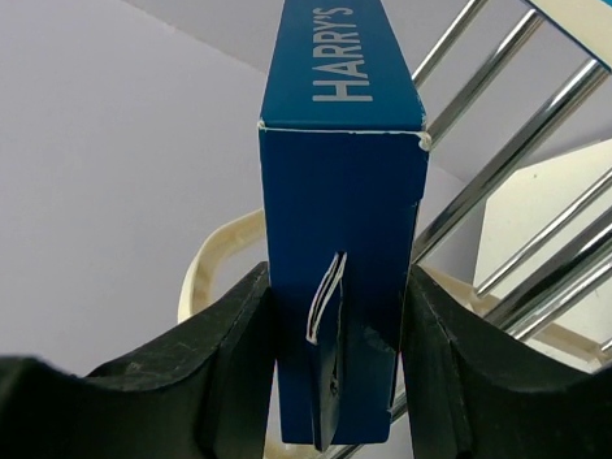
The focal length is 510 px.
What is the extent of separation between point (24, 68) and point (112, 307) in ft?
0.869

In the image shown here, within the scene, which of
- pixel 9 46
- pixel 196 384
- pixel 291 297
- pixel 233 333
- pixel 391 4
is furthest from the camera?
pixel 9 46

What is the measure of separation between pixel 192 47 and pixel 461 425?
24.97 inches

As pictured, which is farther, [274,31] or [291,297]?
[274,31]

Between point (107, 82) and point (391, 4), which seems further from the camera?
point (107, 82)

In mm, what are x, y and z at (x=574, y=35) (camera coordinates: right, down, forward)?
(70, -50, 125)

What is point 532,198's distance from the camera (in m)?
0.660

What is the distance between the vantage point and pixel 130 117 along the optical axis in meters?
0.579

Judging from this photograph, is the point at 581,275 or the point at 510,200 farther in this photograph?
the point at 510,200

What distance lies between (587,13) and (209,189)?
1.692 ft

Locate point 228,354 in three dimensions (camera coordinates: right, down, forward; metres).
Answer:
(-0.013, 0.020, 0.086)

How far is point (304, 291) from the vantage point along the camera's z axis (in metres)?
0.120

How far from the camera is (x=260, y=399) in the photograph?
116 mm

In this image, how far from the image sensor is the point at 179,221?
58.4 centimetres

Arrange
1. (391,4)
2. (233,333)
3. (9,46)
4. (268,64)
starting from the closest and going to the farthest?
(233,333) → (391,4) → (9,46) → (268,64)

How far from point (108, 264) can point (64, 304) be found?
5.6 centimetres

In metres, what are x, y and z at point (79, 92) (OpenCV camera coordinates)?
(-0.243, -0.148, 0.559)

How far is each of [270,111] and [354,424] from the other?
97mm

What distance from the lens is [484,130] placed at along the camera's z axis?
2.129 feet

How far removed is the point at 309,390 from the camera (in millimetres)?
141

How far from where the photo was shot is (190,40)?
625 millimetres

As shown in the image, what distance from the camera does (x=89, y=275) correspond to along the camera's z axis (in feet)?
1.755

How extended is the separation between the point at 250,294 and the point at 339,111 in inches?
1.79
